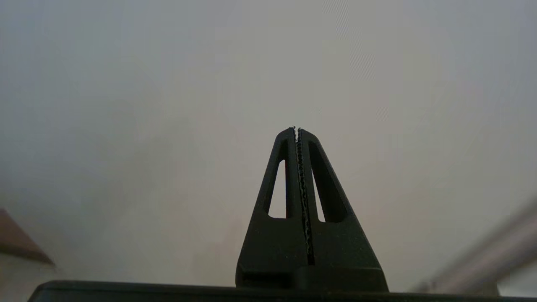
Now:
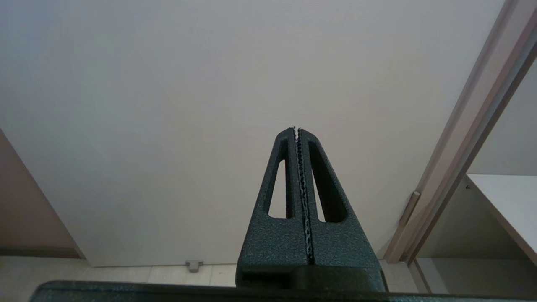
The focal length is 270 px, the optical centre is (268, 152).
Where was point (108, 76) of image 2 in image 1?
[76, 139]
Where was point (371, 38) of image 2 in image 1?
[422, 159]
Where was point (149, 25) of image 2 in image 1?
[126, 98]
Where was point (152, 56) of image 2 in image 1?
[130, 129]
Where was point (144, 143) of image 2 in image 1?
[122, 203]
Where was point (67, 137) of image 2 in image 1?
[34, 183]
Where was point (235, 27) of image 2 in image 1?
[240, 118]
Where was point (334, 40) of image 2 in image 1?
[373, 153]
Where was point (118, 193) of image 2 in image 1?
[94, 236]
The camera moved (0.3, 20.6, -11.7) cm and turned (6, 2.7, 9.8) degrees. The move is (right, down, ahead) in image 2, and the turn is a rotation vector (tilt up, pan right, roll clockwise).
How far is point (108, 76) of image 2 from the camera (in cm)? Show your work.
In image 1: (76, 139)
Lens distortion: small
With the camera's turn undone = (76, 139) rotated by (-6, -2.7, -9.8) degrees = (58, 203)
Disparity in y = 203 − 76 = 127 px
Pixels from centre = 203 − 152 = 51 px
Depth = (focal length × move down − pixels from centre × move ahead) / disparity = (270 × 20.6 − 51 × (-11.7)) / 127 = (5562 − (-596.7)) / 127 = 6158.7 / 127 = 48.5 cm
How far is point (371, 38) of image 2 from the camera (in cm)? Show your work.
In image 1: (422, 159)
Lens distortion: small
With the camera's turn undone = (422, 159) rotated by (-6, -2.7, -9.8) degrees = (407, 162)
Disparity in y = 162 − 38 = 124 px
Pixels from centre = 162 − 152 = 10 px
Depth = (focal length × move down − pixels from centre × move ahead) / disparity = (270 × 20.6 − 10 × (-11.7)) / 124 = (5562 − (-117)) / 124 = 5679 / 124 = 45.8 cm
